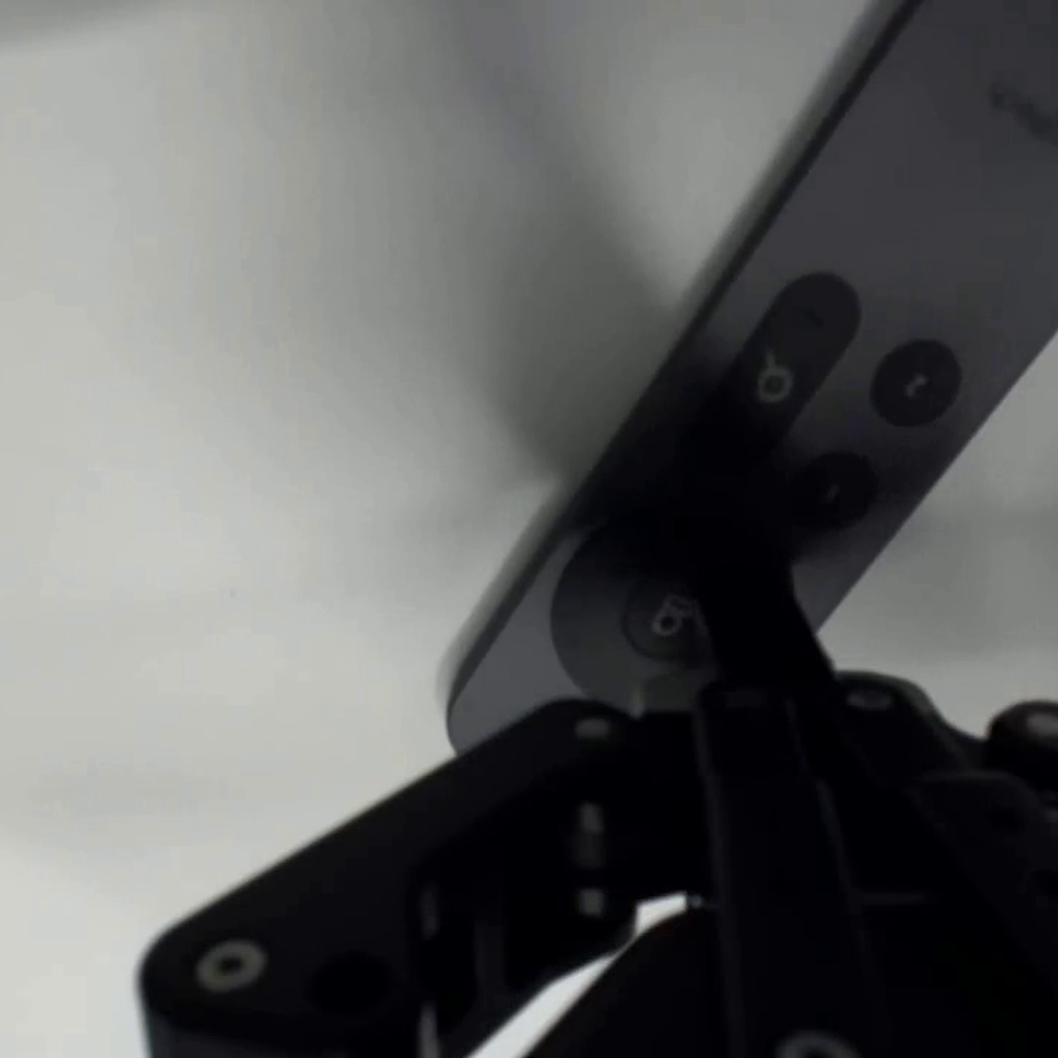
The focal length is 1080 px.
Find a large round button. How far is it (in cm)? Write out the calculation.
Pixel: (922, 376)
Edges: (873, 384), (960, 384)
Size in the image = 960 - 873 = 87 px
True size ≈ 1.4 cm
Distance = focal length · true size / size in the image = 1080 · 1.4 / 87 = 17.4 cm
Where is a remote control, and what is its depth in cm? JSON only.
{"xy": [980, 178], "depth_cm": 15.0}
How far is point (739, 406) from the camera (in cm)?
16.0
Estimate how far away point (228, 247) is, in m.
0.147
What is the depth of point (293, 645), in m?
0.176
